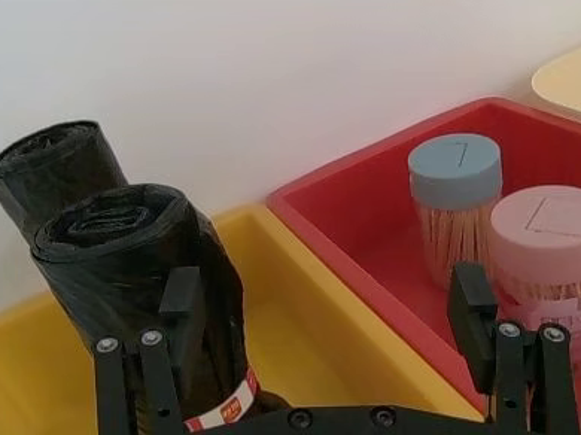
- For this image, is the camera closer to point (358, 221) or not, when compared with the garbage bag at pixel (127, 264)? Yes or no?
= No.
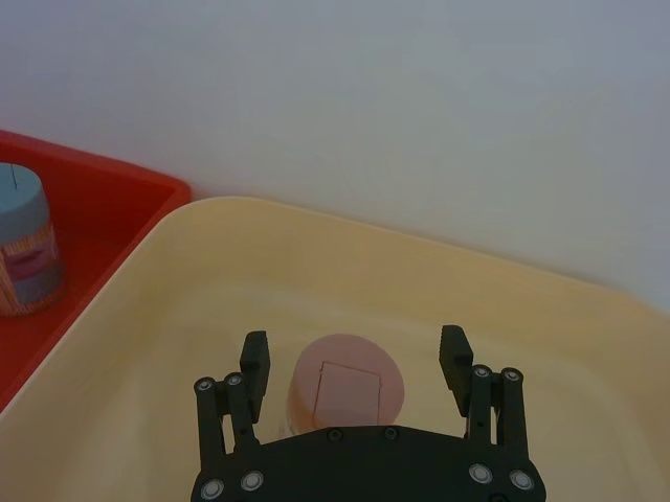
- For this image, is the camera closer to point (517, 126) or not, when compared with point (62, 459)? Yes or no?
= No.
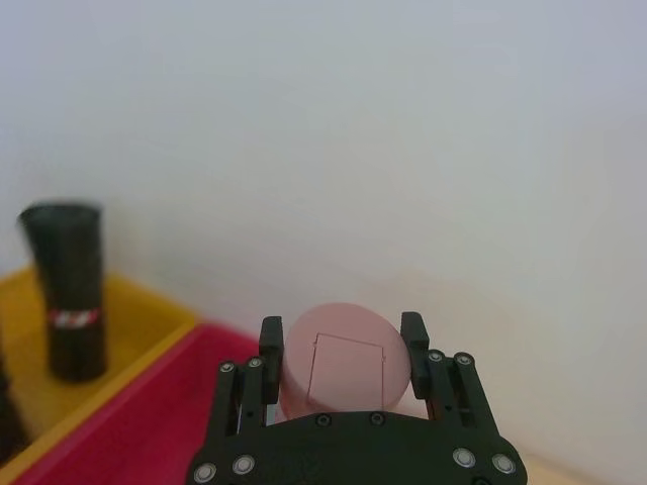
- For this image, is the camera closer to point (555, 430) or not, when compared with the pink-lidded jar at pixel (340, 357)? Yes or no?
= No.
